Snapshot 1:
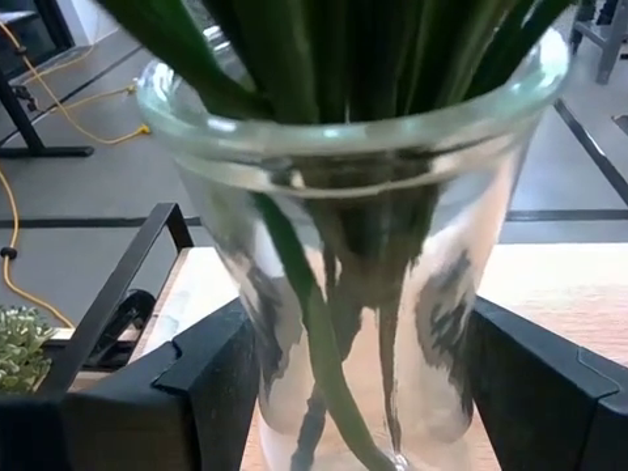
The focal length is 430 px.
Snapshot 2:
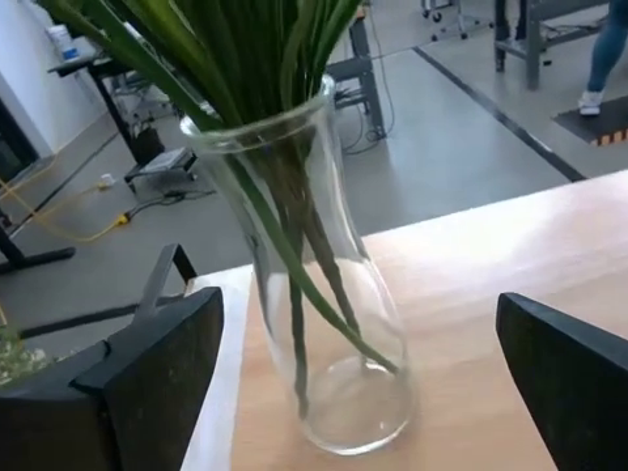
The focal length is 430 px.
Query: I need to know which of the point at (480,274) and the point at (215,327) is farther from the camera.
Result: the point at (480,274)
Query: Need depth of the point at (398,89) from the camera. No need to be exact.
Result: 367 cm
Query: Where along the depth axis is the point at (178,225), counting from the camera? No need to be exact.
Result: 268 cm
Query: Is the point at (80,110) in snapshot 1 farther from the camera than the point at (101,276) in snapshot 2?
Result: yes
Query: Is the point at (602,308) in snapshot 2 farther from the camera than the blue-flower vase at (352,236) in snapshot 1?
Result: yes
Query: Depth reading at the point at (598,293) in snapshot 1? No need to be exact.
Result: 18 cm
